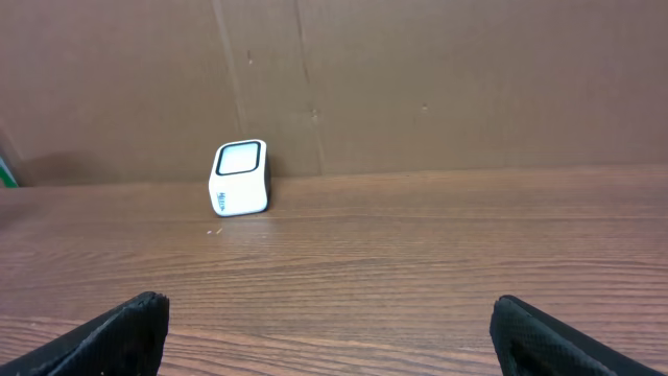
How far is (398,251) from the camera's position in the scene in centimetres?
41.2

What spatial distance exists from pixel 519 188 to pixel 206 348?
0.473 metres

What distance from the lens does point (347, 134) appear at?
61.3cm

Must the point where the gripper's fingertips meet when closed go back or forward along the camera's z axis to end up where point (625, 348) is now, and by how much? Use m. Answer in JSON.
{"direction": "forward", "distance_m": 0.169}

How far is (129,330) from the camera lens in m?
0.078

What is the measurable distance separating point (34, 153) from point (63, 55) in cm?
28.8

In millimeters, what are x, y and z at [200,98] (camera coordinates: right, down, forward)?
(-250, -169, 650)

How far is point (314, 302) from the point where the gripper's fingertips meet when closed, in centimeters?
27.4

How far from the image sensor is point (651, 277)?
32.4 centimetres

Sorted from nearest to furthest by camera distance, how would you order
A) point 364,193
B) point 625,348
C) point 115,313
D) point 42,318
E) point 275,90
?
1. point 115,313
2. point 625,348
3. point 42,318
4. point 364,193
5. point 275,90

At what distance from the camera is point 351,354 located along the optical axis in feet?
0.956

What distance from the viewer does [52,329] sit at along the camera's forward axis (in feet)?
1.200

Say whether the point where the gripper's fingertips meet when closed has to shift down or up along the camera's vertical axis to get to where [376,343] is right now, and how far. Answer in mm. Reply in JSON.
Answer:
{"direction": "down", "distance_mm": 104}

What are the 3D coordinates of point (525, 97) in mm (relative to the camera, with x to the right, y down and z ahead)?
(304, -139, 526)

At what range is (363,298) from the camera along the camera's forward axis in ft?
1.146

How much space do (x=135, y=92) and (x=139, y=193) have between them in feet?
0.675

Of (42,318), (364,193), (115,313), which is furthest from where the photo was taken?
(364,193)

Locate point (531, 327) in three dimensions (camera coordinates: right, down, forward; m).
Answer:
(0.046, 0.032, 0.076)

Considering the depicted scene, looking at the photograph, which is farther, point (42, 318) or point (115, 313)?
point (42, 318)

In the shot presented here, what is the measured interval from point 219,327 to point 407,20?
0.490 meters

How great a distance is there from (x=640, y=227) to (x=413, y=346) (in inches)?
12.70

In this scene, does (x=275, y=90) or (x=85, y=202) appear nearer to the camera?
(x=275, y=90)

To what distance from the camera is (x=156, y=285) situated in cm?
41.2

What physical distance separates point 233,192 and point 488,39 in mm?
453

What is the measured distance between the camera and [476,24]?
498 millimetres

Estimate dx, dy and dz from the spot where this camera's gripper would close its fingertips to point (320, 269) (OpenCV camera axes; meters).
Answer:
(-0.012, 0.064, 0.306)
